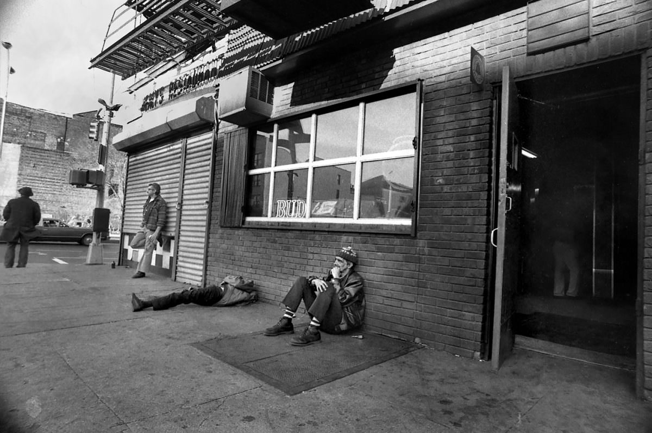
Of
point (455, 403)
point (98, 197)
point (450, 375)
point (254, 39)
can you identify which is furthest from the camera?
point (98, 197)

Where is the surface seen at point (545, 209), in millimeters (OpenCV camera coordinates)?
(4087, -136, 6773)

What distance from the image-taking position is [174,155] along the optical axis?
8.88 meters

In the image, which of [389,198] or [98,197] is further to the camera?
[98,197]

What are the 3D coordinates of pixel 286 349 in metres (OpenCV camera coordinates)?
(-0.41, 1.36, 3.72)

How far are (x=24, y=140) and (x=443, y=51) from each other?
485 centimetres

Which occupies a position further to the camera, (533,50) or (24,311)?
(24,311)

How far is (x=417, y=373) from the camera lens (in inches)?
126

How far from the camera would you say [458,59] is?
159 inches

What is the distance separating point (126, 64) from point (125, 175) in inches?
132

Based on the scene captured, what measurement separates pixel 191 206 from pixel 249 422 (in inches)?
253

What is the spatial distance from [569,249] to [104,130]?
13053 mm

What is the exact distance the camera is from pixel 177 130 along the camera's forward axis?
8.45 meters

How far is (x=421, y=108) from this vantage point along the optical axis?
425 centimetres

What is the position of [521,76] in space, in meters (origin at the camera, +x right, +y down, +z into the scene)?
(1.96, -1.41, 3.66)

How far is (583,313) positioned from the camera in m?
5.71

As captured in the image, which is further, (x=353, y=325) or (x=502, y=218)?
(x=353, y=325)

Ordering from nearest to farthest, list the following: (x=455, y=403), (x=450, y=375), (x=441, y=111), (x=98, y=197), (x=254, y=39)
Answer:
(x=455, y=403) < (x=450, y=375) < (x=441, y=111) < (x=254, y=39) < (x=98, y=197)

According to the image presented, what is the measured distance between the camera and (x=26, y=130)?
11.7 feet

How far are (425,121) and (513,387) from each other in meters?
2.82

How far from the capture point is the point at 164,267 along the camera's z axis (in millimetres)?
8734

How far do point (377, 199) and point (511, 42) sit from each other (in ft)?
7.34

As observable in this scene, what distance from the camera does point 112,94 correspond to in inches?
468
